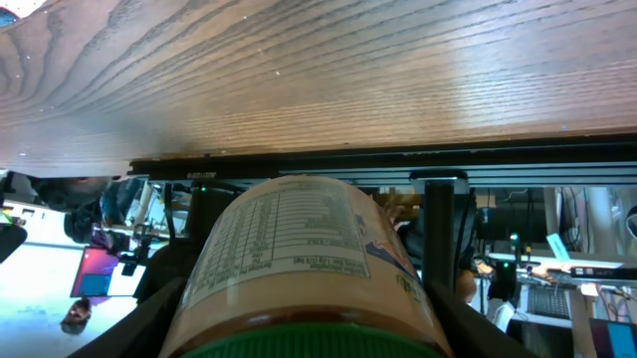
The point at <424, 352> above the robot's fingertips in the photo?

No.

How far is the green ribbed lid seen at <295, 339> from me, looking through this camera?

5.8 centimeters.

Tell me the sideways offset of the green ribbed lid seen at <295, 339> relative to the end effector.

Left 0.3 centimeters.

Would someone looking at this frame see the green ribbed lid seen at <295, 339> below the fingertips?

Yes.

